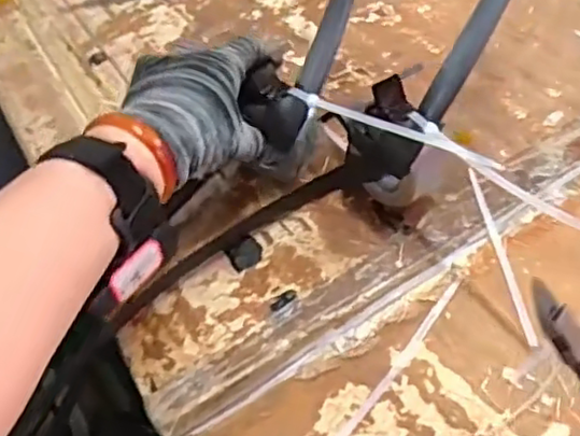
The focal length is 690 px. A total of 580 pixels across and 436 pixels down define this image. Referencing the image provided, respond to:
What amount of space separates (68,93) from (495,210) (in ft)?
1.291

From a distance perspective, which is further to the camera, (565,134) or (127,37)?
(127,37)

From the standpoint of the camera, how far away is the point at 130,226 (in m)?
0.387

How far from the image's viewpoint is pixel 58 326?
0.350m

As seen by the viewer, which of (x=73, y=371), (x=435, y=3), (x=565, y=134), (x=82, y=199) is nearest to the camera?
(x=82, y=199)

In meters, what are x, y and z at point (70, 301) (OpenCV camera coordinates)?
(-0.102, 0.038, 0.353)

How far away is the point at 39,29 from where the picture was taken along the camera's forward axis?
0.706 metres

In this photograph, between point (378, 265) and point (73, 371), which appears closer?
point (378, 265)

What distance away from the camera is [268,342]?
44.6 cm

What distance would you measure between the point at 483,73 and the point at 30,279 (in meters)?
0.405

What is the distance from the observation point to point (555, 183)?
0.491 metres

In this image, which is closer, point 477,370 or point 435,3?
point 477,370

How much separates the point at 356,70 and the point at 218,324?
0.263m

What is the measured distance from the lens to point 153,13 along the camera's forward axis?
69.9 centimetres

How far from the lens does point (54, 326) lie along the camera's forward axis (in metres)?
0.346

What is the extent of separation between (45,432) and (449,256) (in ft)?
2.254

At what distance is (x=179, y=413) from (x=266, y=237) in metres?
0.131

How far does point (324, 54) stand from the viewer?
49.7 cm

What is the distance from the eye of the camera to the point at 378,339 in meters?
0.443

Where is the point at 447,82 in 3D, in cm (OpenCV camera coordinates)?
(10.4, -9.0, 44.4)

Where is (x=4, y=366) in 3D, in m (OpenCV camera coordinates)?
(-0.113, 0.059, 0.307)

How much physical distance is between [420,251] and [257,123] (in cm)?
14.3

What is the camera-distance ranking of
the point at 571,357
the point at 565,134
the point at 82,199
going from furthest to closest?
the point at 565,134
the point at 82,199
the point at 571,357
